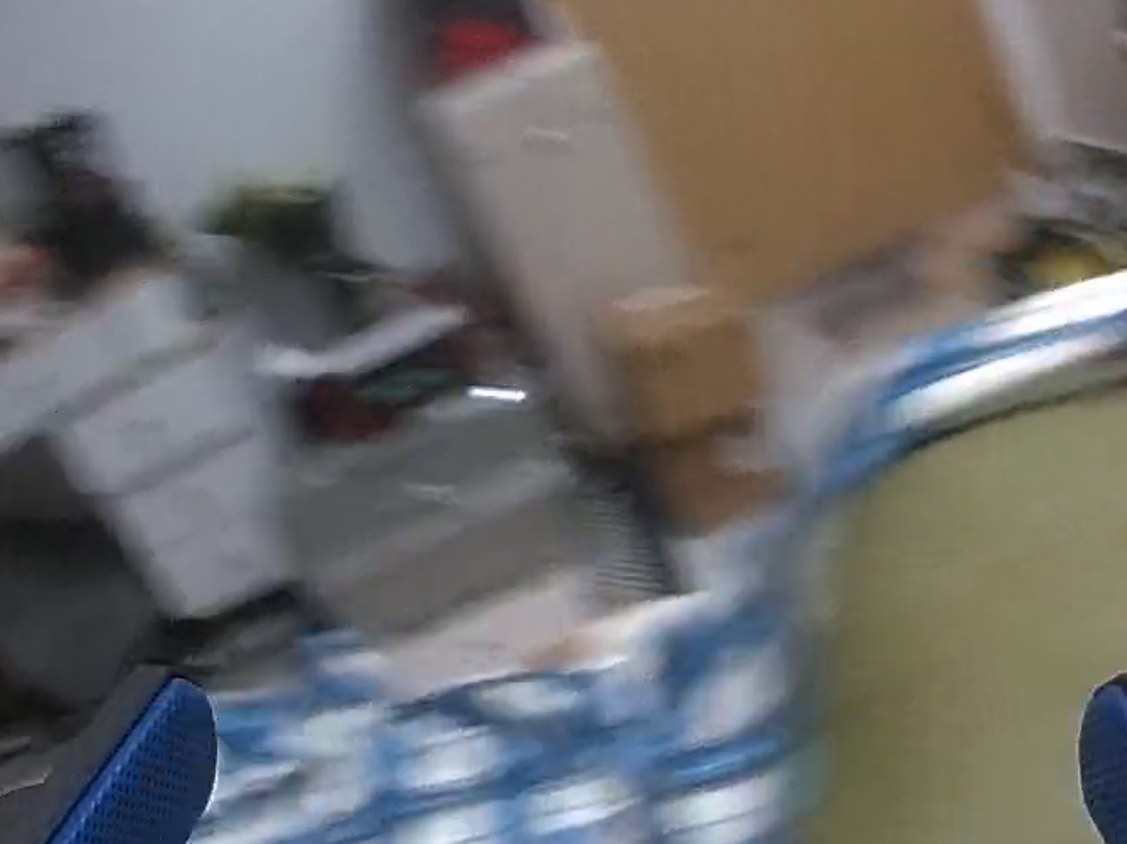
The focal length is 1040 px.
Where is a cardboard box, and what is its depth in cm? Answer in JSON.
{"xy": [684, 344], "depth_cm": 131.7}
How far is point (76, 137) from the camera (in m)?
1.45
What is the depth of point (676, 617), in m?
0.61
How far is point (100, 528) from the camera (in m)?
1.74
